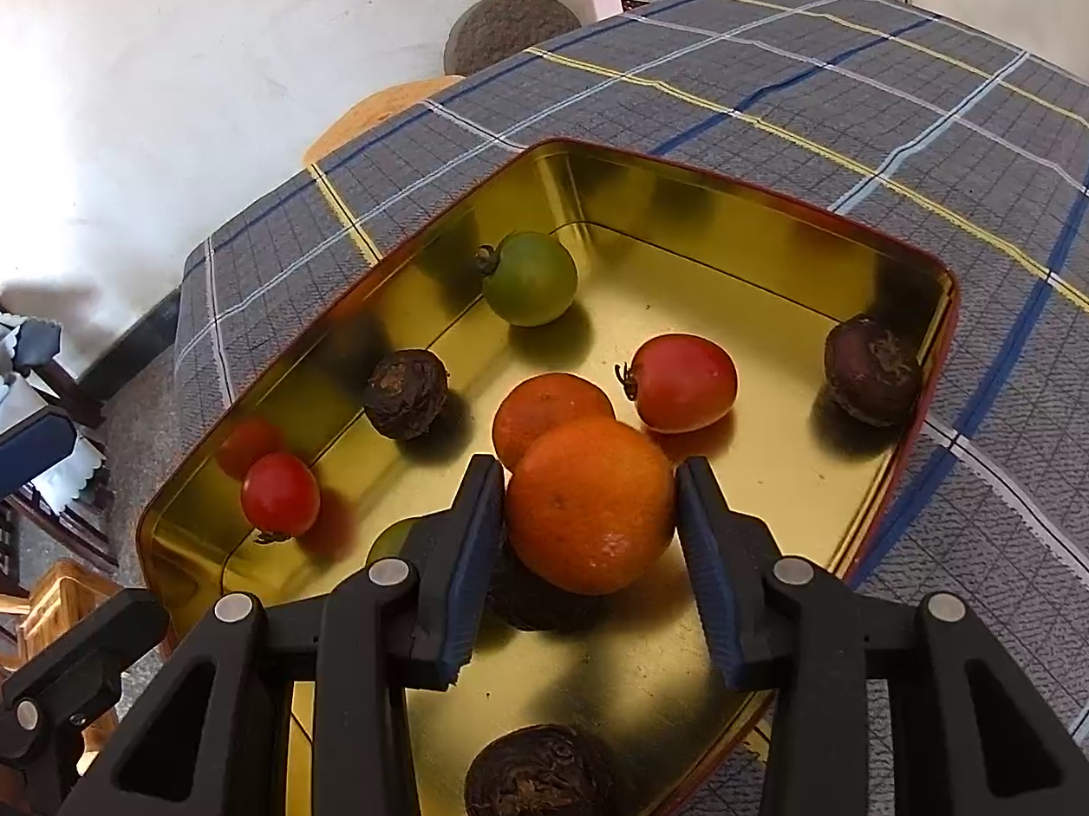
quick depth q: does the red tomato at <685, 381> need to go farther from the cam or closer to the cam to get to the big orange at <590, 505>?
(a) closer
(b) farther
(a) closer
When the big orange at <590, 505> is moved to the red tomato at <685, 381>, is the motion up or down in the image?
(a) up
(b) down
(a) up
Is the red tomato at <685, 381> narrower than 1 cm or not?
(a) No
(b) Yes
(a) No
